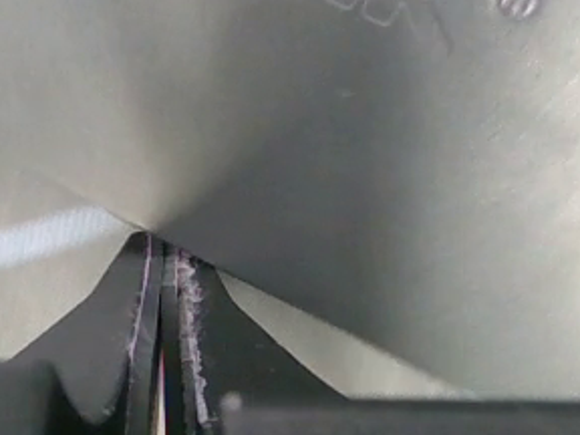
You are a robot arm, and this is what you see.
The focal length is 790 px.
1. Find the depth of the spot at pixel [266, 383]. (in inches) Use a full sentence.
Looking through the camera, the spot at pixel [266, 383] is about 3.3 inches away.
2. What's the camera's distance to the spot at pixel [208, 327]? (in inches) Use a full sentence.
Seen from the camera, the spot at pixel [208, 327] lies at a depth of 3.9 inches.
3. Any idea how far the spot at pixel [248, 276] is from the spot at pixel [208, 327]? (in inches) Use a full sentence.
A straight line from the spot at pixel [248, 276] to the spot at pixel [208, 327] would be 1.7 inches long.
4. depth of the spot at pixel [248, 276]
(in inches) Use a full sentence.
Along the camera's viewing axis, the spot at pixel [248, 276] is 5.5 inches out.
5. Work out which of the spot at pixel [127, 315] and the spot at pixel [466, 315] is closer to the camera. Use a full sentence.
When the spot at pixel [127, 315] and the spot at pixel [466, 315] are compared by distance to the camera, the closer is the spot at pixel [127, 315].
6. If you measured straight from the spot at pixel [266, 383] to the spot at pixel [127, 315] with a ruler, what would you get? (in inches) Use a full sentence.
As the crow flies, the spot at pixel [266, 383] to the spot at pixel [127, 315] is 1.0 inches.
